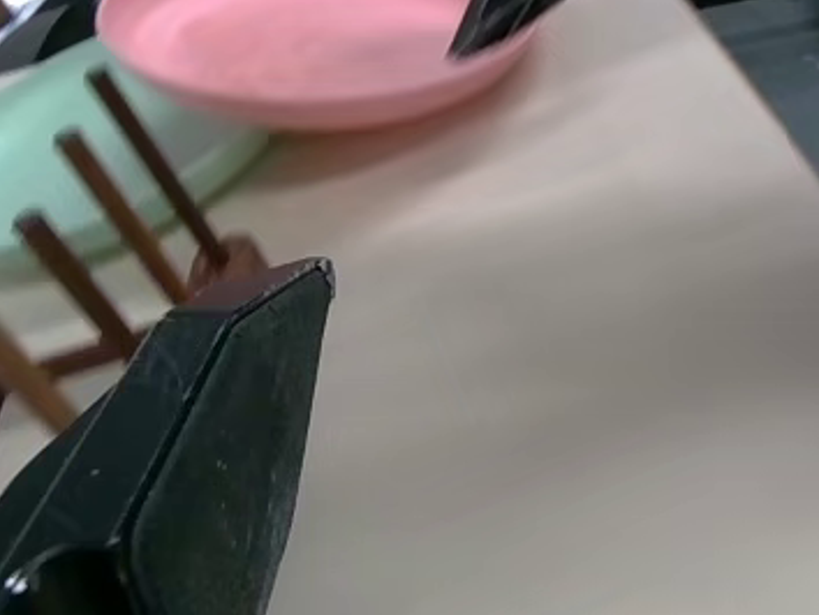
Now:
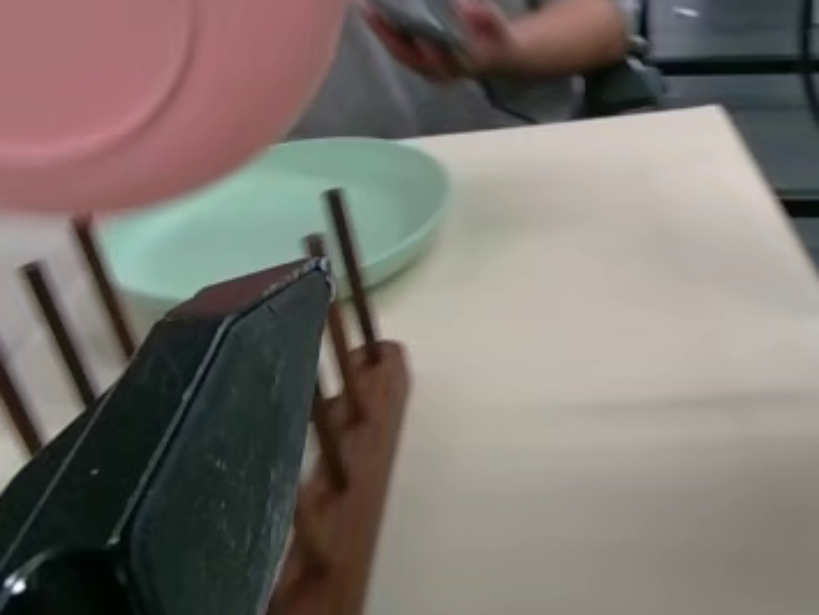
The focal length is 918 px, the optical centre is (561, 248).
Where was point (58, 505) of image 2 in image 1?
on the gripper
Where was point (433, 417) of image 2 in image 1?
hidden
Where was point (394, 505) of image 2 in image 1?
hidden
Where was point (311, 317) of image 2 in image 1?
on the gripper
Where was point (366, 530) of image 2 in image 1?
hidden
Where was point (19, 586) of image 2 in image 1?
on the gripper
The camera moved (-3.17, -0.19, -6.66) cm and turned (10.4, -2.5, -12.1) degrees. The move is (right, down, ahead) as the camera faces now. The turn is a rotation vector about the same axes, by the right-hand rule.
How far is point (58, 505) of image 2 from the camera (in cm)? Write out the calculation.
Match in image 1: it moves with the camera, so can't triangulate
Depth by eye ≈ 6.1 cm
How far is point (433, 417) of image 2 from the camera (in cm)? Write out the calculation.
Match in image 1: hidden, so can't triangulate
Depth by eye ≈ 37.8 cm
